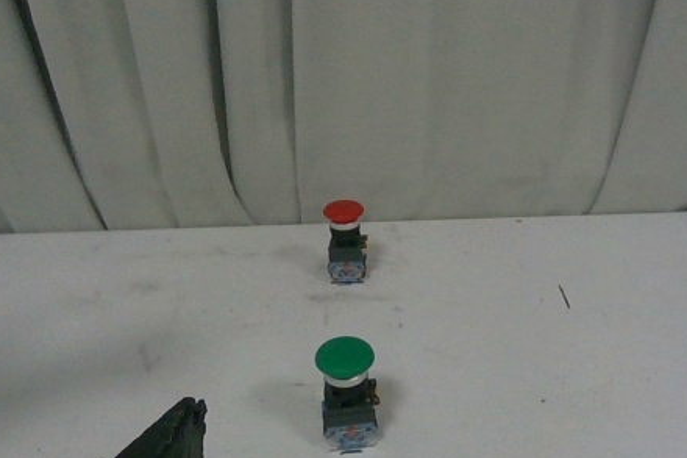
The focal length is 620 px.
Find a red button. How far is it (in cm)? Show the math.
Position in the image: (342, 213)
Opposite edges: (323, 212), (363, 212)
Apparent size = 363 - 323 = 40 px
Real size ~ 3.6 cm
Depth = focal length * real size / apparent size = 620 * 3.6 / 40 = 55.8 cm
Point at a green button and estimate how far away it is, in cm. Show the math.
Position in the image: (345, 358)
Opposite edges: (316, 357), (373, 357)
Apparent size = 373 - 316 = 57 px
Real size ~ 3.6 cm
Depth = focal length * real size / apparent size = 620 * 3.6 / 57 = 39.2 cm
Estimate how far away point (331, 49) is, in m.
0.578
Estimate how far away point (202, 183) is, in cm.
66.9
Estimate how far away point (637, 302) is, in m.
0.566
